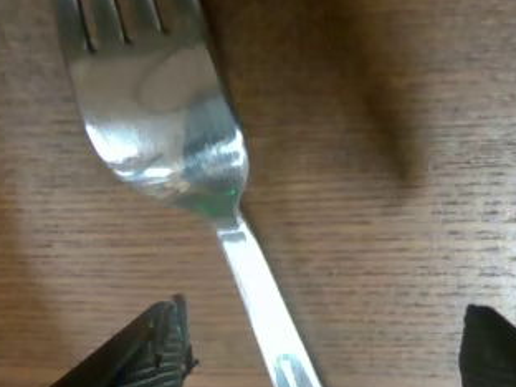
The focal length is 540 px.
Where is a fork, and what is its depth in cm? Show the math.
Location: (162, 126)
Edge pixels: (106, 164), (236, 121)
Size in pixels = √((236 − 106)² + (164 − 121)²) = 137 px
True size ≈ 2.6 cm
Distance = focal length × true size ÷ size in pixels = 540 × 2.6 ÷ 137 = 10.2 cm
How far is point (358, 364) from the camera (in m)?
0.14
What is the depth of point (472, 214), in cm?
11.4
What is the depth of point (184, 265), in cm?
12.6
